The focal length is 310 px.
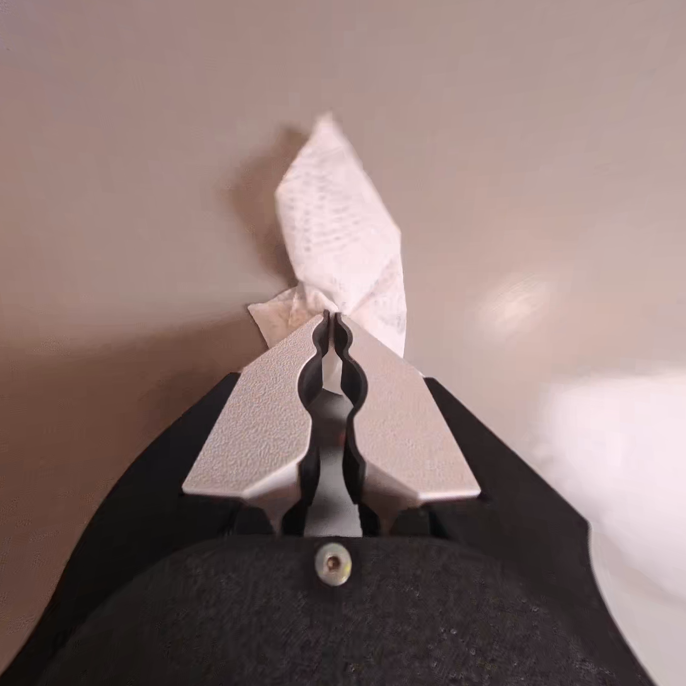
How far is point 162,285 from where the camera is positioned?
16.3 centimetres

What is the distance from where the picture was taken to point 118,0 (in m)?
0.17

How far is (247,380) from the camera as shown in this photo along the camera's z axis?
0.09 meters

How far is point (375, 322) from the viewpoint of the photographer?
5.76 inches

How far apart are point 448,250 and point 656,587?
0.18 meters

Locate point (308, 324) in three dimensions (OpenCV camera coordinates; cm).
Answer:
(-1.4, -0.7, 12.0)

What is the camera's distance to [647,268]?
146 millimetres

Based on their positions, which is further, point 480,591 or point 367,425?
point 367,425

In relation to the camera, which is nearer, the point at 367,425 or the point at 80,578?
the point at 80,578

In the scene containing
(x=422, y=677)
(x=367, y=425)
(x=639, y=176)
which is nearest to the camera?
(x=422, y=677)

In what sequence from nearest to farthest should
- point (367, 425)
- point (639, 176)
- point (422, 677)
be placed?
point (422, 677) < point (367, 425) < point (639, 176)

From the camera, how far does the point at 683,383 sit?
14.3 cm

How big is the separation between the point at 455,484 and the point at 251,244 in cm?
14.4

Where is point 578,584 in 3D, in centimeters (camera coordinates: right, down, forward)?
(3.8, 3.9, 5.1)

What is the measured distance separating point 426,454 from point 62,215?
22.2 cm

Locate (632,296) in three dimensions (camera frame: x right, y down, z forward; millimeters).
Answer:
(132, -21, 146)

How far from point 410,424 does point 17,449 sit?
21.4 centimetres

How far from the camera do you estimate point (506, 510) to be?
0.06 meters

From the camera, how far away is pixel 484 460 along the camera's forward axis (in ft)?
0.23

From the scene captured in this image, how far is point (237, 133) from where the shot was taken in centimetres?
16.4

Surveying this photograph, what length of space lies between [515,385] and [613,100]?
141 mm

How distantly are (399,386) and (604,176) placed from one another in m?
0.15

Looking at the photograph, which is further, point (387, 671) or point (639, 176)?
point (639, 176)
